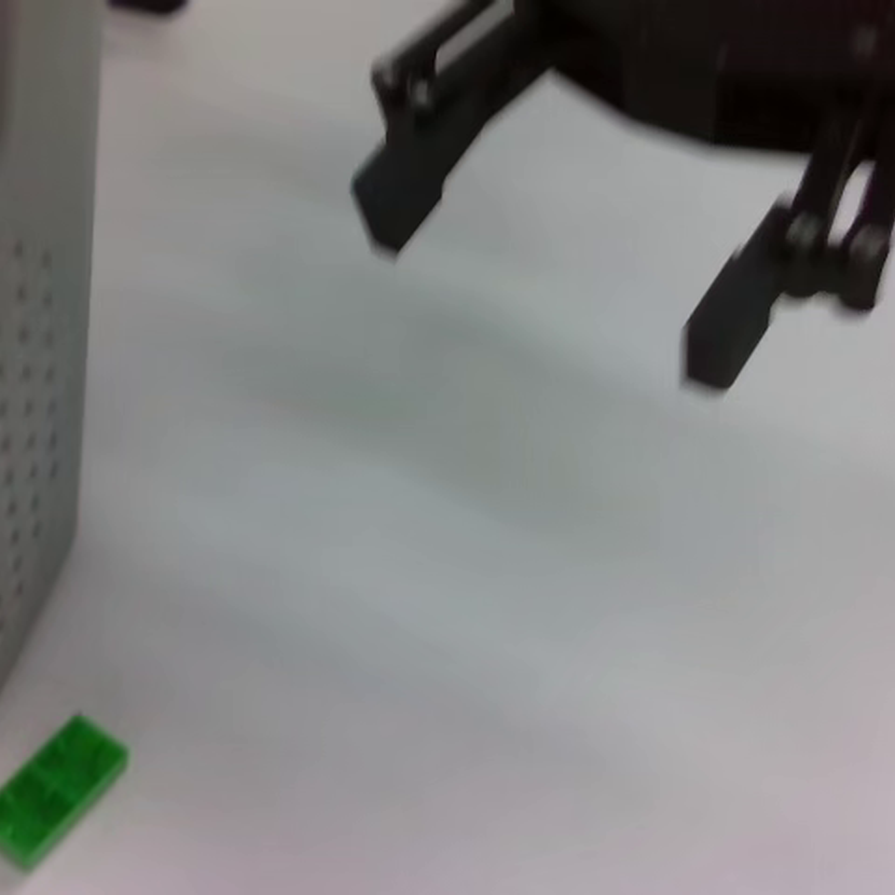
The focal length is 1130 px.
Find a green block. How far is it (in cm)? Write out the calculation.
Pixel: (55, 793)
Opposite edges: (24, 762), (79, 817)
Size in the image = sqrt((79 - 24)**2 + (817 - 762)**2) = 78 px
Real size ~ 1.8 cm
Distance from the camera = focal length * real size / size in the image = 1130 * 1.8 / 78 = 26.1 cm
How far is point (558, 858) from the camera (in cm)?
27.2
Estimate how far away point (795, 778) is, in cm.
29.9
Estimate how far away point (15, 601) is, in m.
0.250
